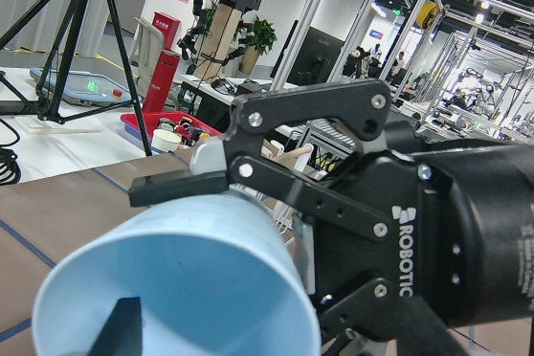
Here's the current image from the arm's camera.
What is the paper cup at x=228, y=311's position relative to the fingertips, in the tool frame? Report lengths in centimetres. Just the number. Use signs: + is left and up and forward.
[+1.7, -1.0, +1.8]

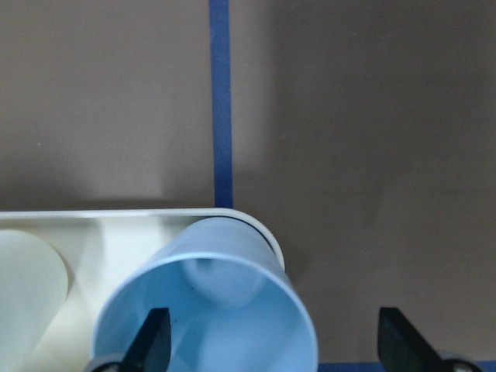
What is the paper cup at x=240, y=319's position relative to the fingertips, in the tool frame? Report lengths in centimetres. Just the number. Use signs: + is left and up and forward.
[+1.8, -1.8, +3.2]

